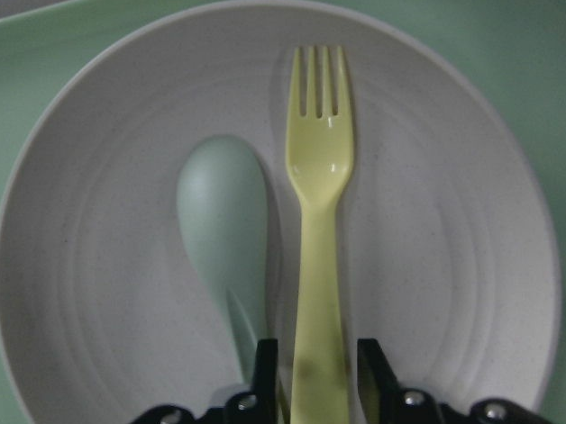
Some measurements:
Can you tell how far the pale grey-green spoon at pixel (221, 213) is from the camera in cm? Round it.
Around 15 cm.
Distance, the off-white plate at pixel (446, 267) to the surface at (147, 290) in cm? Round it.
Around 12 cm.
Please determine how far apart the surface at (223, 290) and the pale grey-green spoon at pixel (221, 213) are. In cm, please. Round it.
Around 3 cm.
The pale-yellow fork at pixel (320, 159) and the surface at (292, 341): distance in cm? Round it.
Around 7 cm.
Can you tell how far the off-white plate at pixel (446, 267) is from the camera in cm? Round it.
Around 16 cm.
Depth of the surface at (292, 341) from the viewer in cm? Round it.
Around 16 cm.
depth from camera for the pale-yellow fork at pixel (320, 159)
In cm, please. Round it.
Around 16 cm.
